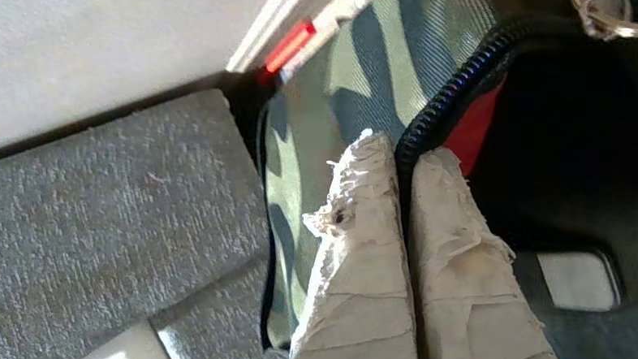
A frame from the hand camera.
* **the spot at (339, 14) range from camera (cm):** 56.2
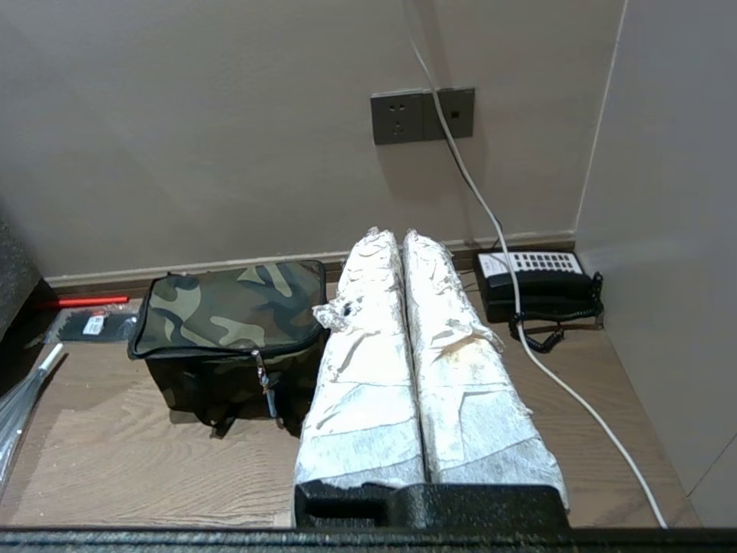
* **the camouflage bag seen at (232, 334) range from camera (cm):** 78.2
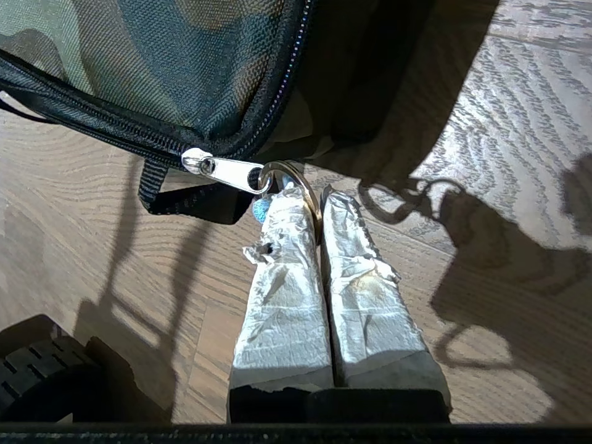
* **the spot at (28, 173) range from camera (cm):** 47.3
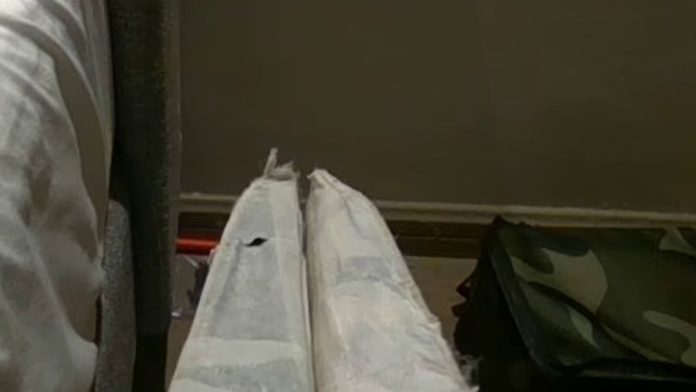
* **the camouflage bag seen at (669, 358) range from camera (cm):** 80.8
